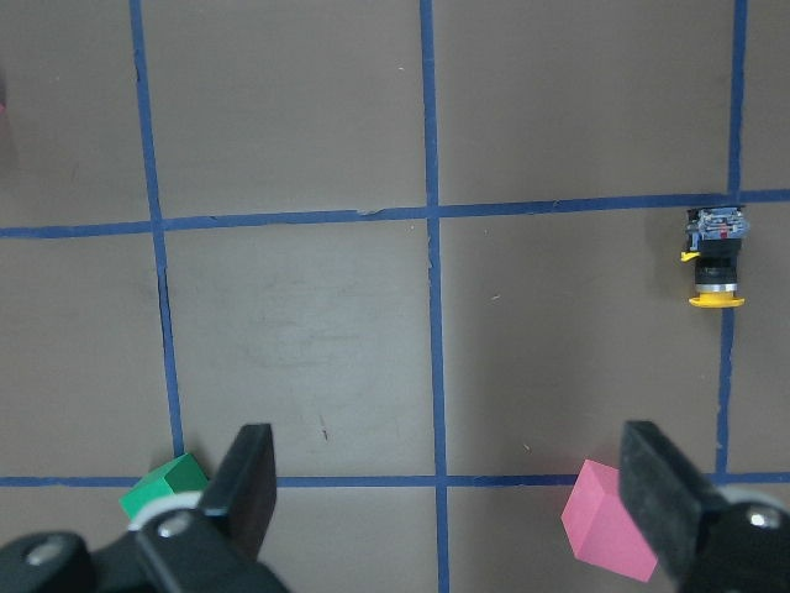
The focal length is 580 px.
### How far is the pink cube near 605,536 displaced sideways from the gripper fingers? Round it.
Right: 14 centimeters

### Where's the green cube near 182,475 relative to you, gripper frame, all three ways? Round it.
Left: 22 centimeters, down: 19 centimeters, forward: 31 centimeters

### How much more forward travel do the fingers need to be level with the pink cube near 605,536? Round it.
25 centimeters

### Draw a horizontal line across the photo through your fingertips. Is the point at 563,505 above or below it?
Below

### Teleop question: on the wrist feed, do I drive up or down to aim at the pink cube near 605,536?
Down

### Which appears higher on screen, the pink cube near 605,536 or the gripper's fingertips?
The gripper's fingertips

